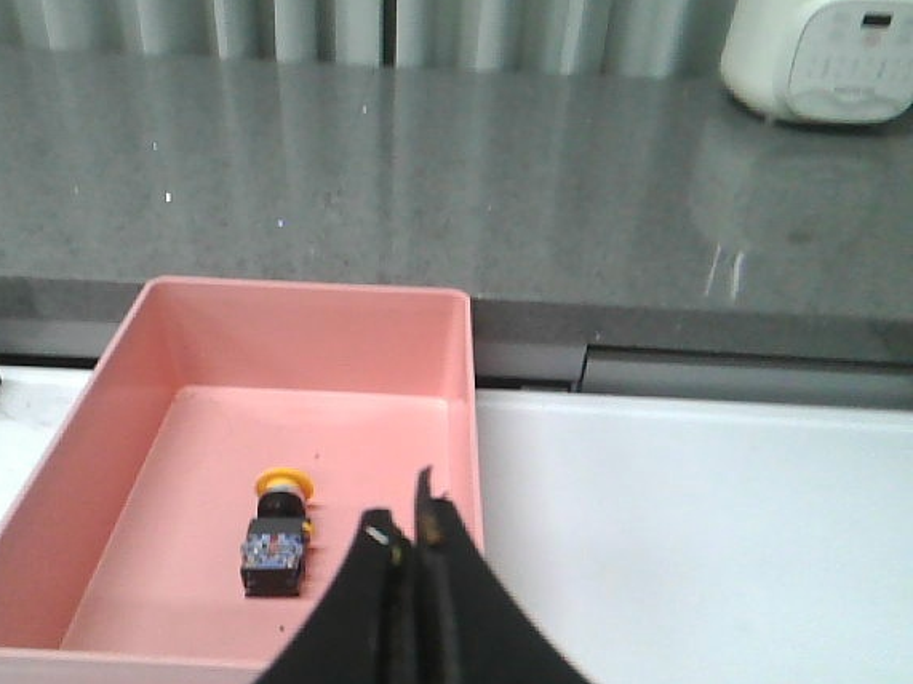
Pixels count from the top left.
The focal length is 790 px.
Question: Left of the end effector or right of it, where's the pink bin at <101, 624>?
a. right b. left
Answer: b

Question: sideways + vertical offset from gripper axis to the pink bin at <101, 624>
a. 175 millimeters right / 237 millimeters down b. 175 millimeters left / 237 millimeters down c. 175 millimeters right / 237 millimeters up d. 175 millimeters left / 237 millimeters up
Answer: b

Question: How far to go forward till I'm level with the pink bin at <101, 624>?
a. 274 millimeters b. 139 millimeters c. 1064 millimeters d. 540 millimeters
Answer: a

